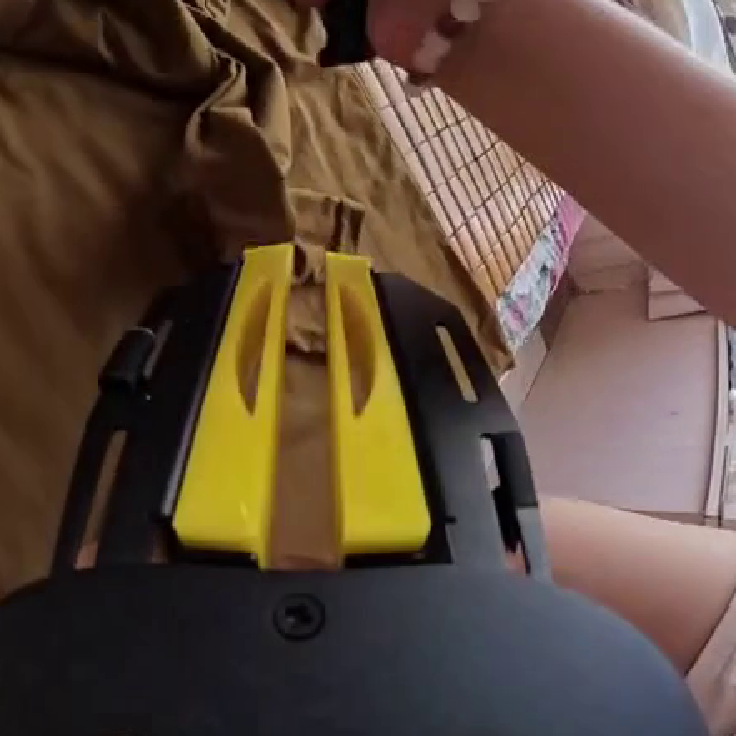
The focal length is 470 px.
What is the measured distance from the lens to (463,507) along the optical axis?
7.3cm

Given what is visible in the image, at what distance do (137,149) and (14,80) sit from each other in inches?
2.80

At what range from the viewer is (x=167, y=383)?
3.20 inches

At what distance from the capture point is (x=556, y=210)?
2.129ft

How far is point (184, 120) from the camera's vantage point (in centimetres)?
20.6

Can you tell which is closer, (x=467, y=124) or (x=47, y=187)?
(x=47, y=187)

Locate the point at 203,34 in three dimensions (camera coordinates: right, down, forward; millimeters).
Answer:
(-84, -169, 187)

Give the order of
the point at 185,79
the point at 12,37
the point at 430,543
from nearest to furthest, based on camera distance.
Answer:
1. the point at 430,543
2. the point at 12,37
3. the point at 185,79

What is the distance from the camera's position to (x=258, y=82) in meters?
0.226

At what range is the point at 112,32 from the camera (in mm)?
162

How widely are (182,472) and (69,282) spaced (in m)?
0.152

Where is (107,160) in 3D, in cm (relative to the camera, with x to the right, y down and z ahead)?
(-12.4, -9.3, 18.2)

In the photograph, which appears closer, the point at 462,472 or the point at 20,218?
the point at 462,472

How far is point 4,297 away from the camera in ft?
0.507

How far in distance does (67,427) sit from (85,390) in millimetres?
18

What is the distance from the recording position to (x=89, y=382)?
183mm

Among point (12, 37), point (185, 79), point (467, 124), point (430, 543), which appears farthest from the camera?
point (467, 124)

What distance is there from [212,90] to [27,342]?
0.160 m

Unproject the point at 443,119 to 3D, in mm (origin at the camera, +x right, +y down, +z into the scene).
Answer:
(85, -254, 436)

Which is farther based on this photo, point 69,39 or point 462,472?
point 69,39

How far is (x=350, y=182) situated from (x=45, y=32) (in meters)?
0.225

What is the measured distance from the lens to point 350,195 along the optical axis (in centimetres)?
32.0
